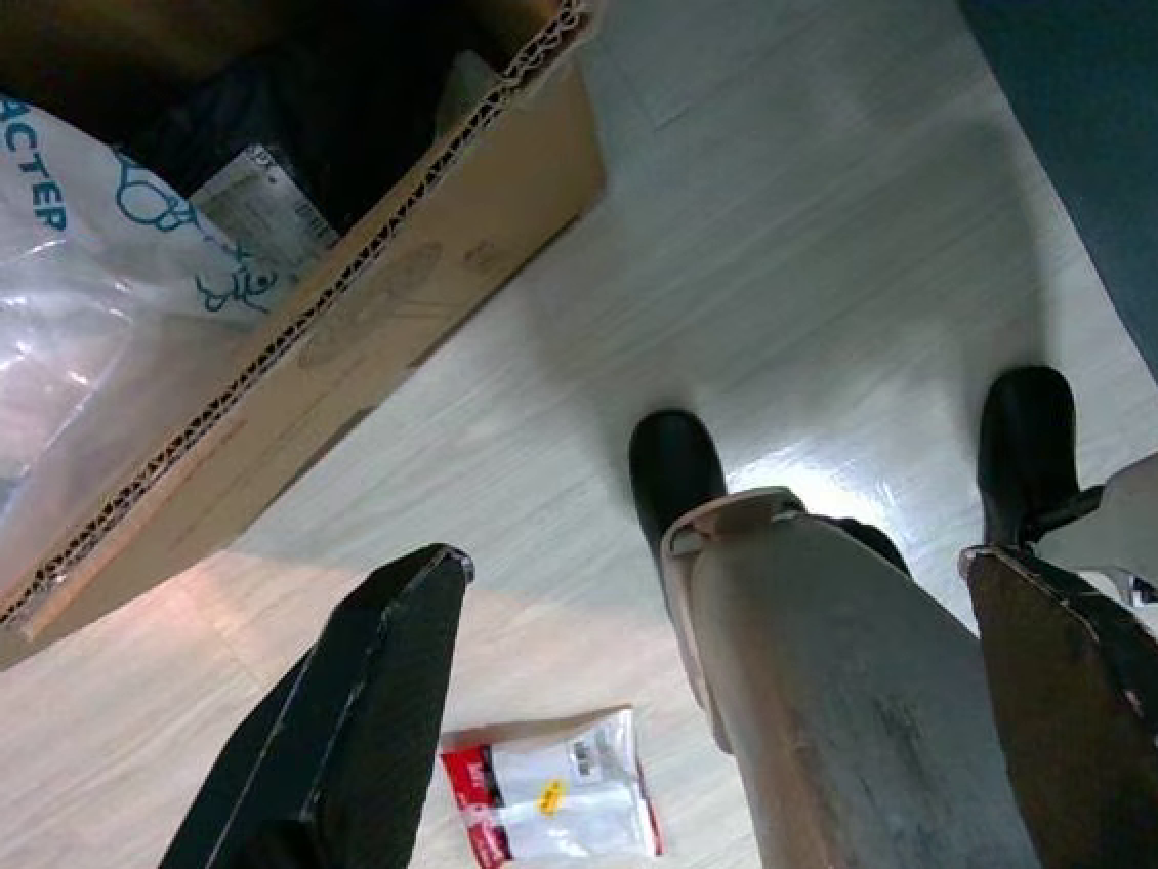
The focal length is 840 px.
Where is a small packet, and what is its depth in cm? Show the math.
Pixel: (562, 790)
Opposite edges: (466, 822), (642, 782)
Span in pixels = sqrt((642 - 466)**2 + (822 - 782)**2) = 180 px
True span ~ 14.8 cm
Distance from the camera = focal length * true span / span in pixels = 840 * 14.8 / 180 = 69.1 cm
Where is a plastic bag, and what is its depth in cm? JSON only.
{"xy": [130, 302], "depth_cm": 27.6}
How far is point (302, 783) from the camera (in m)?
0.07
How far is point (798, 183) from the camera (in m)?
0.60
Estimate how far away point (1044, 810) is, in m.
0.09
